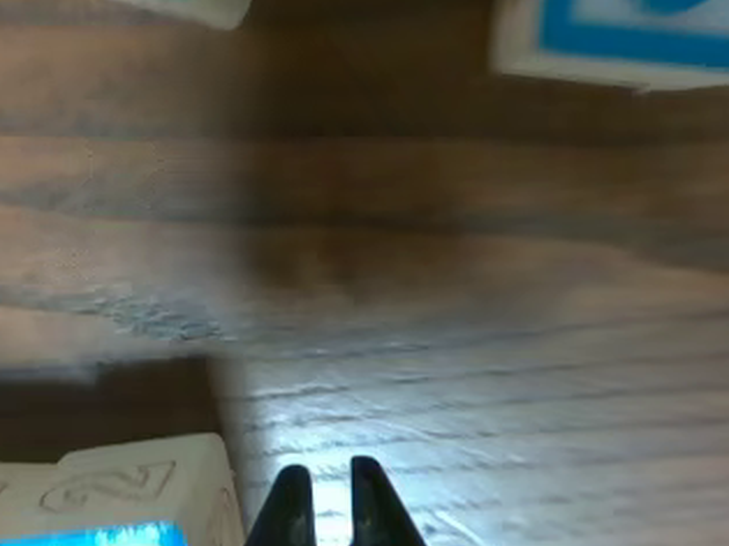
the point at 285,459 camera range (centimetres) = 13.2
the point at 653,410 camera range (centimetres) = 12.9
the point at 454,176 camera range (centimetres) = 12.2
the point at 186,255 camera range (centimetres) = 12.5
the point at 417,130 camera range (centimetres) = 12.1
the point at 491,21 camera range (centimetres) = 11.8
